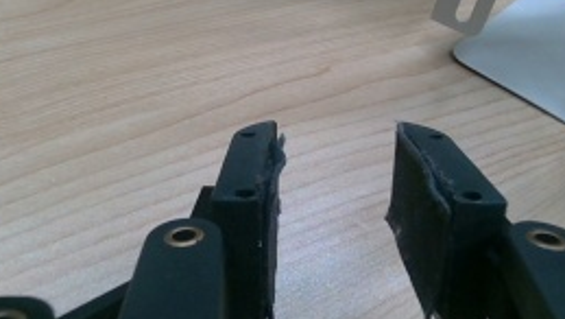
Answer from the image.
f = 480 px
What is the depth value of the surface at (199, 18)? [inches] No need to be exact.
Approx. 9 in.

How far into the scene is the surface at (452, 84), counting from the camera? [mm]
Approx. 218 mm.

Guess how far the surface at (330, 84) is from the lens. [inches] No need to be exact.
Approx. 8 in.

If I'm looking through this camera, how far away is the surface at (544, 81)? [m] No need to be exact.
Approx. 0.23 m.

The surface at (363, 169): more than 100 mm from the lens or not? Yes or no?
Yes.

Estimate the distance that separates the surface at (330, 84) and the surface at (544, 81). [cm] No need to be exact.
Approx. 11 cm.

